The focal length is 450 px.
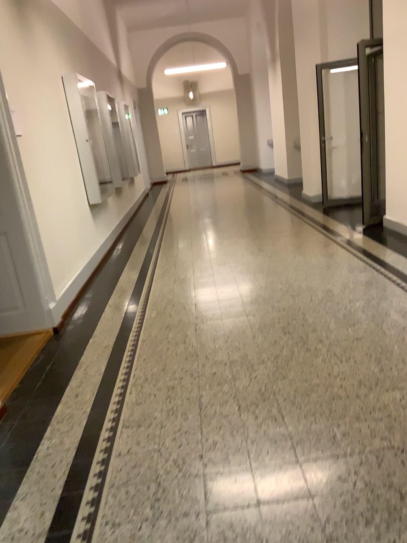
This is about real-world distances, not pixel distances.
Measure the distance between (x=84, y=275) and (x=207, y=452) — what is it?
2.97 meters

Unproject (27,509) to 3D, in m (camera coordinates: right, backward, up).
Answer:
(-0.72, -1.84, -0.97)

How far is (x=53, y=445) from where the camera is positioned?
2215 millimetres

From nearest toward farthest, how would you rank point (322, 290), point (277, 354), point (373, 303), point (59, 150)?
point (277, 354) → point (373, 303) → point (322, 290) → point (59, 150)

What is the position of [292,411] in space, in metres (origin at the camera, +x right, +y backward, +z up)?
(0.43, -2.23, -0.70)

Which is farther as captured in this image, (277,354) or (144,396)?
(277,354)

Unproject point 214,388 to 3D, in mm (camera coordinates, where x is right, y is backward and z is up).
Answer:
(55, -2527, -660)

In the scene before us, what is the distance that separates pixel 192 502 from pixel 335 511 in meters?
0.53

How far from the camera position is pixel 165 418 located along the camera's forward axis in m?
2.31

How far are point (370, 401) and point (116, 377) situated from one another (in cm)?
147

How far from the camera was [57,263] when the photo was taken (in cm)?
418

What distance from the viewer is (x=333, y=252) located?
4.70 metres

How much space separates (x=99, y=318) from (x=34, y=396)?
3.86 feet

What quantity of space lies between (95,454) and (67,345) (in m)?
1.35

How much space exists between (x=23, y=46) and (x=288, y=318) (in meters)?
3.27

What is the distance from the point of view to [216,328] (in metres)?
3.30

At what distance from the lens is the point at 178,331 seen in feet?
11.0

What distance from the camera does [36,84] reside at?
13.8 feet

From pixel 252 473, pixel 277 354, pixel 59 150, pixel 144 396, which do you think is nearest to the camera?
pixel 252 473

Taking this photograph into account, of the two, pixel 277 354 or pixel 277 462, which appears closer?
pixel 277 462

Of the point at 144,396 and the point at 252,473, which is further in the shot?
the point at 144,396

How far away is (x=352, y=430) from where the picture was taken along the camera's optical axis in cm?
204

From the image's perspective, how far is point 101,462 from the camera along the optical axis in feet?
6.73
